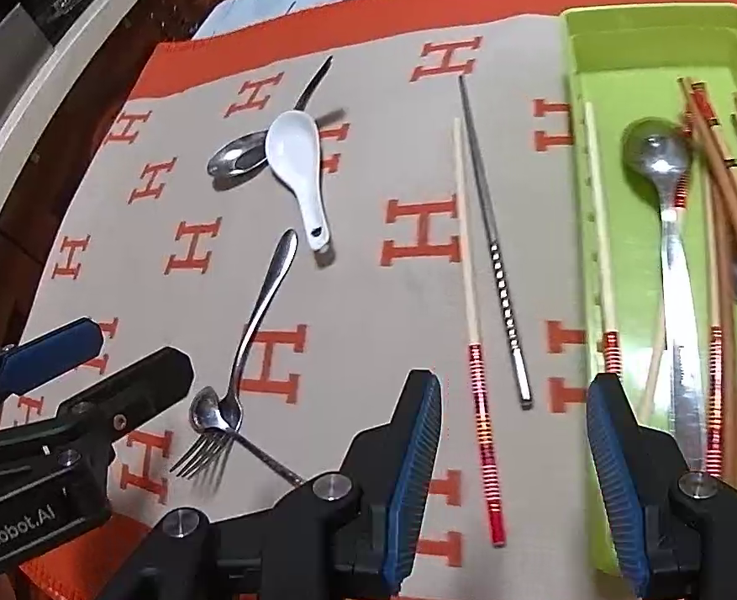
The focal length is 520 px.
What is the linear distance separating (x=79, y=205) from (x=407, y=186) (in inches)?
14.10

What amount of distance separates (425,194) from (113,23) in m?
0.558

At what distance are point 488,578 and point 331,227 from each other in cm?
20.9

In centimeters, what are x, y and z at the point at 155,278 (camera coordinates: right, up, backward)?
(-15.9, 1.3, -35.8)

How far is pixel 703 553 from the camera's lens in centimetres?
5.6

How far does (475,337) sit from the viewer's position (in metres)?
0.238

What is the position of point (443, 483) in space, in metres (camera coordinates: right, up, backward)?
(0.030, -0.081, -0.216)

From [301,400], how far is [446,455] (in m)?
0.082

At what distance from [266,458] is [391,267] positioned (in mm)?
121

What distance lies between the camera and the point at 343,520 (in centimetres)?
7.9

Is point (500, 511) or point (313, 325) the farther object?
point (313, 325)

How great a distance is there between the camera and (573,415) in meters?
0.205

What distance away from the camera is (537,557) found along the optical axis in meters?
0.186

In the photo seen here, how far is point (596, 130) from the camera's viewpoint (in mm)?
262

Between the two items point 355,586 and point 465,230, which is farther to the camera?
point 465,230

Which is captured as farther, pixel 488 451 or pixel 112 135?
pixel 112 135

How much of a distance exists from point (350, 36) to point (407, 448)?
0.399 m

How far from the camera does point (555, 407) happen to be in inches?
8.26

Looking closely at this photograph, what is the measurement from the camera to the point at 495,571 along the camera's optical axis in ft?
0.624

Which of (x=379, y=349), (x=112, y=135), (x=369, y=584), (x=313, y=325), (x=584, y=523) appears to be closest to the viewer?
(x=369, y=584)

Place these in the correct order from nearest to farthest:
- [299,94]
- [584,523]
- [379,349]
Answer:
[584,523] → [379,349] → [299,94]

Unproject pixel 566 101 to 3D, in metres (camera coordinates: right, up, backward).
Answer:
(0.117, 0.122, -0.282)

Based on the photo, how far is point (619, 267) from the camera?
8.76 inches
